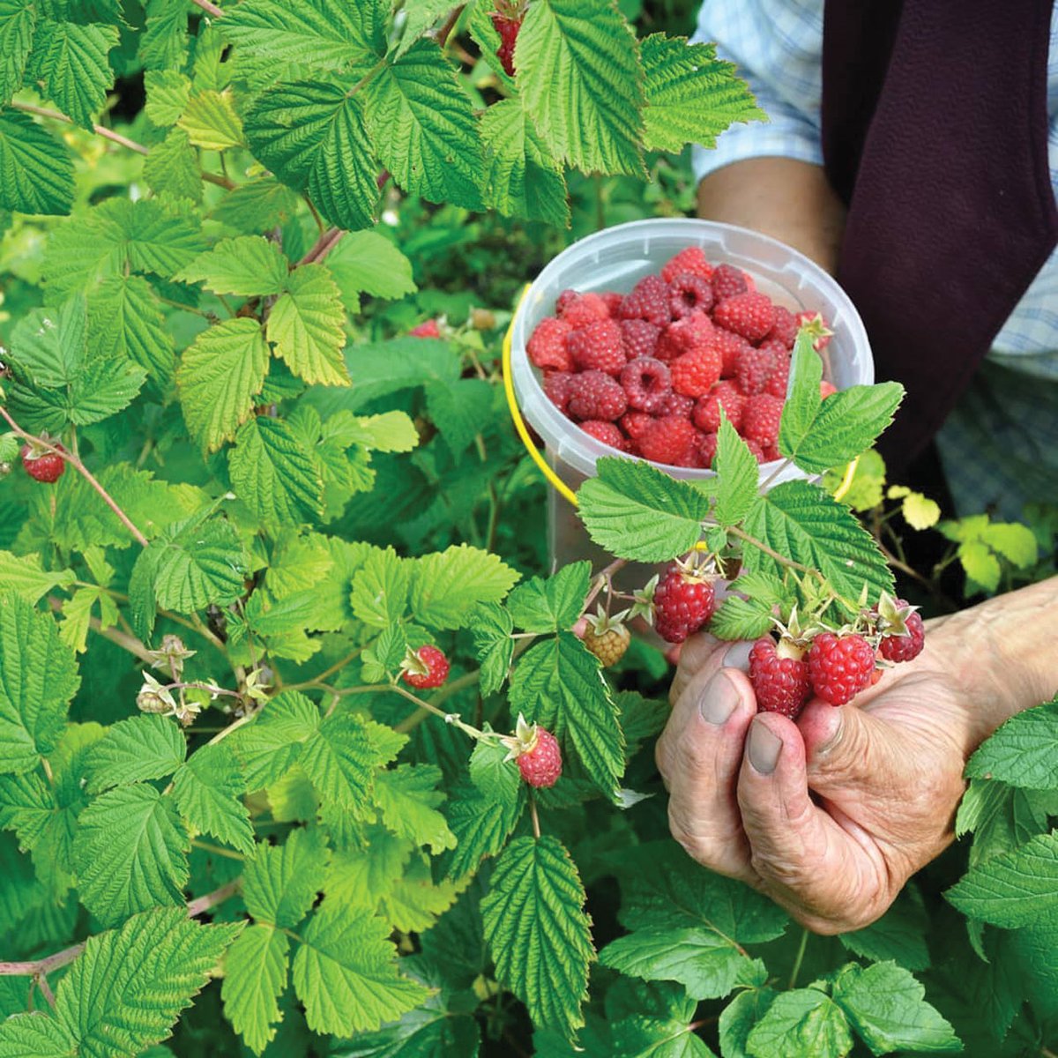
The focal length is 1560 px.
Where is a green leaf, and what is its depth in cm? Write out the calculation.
Pixel: (540, 931)
Edge pixels: (524, 838), (568, 1037)
Apparent span = sqrt((568 - 524)**2 + (1037 - 838)**2) = 204 px
Real span ~ 6.6 cm
Distance = focal length * real span / apparent span = 1560 * 6.6 / 204 = 50.5 cm
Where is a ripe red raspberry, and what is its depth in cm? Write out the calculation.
Pixel: (778, 677)
Edge pixels: (766, 636), (793, 719)
Apparent span = sqrt((793 - 766)**2 + (719 - 636)**2) = 87 px
Real span ~ 2.7 cm
Distance = focal length * real span / apparent span = 1560 * 2.7 / 87 = 48.4 cm
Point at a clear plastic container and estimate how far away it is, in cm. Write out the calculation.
Pixel: (619, 276)
Edge pixels: (533, 428), (793, 250)
Apparent span = sqrt((793 - 533)**2 + (428 - 250)**2) = 315 px
Real span ~ 13.4 cm
Distance = focal length * real span / apparent span = 1560 * 13.4 / 315 = 66.4 cm
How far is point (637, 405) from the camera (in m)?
0.599
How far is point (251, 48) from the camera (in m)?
0.431
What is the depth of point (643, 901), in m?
0.560
